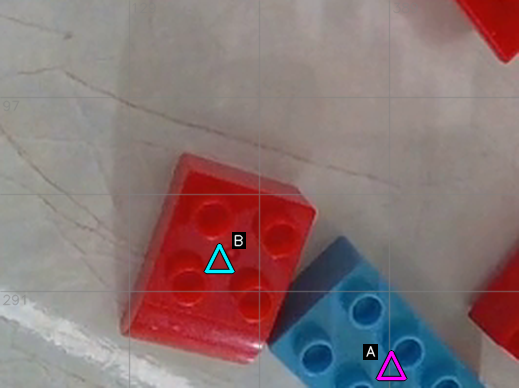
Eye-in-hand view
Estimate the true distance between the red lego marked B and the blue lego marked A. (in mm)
53

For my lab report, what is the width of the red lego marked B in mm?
33

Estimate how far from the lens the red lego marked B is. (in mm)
174

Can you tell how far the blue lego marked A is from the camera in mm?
191

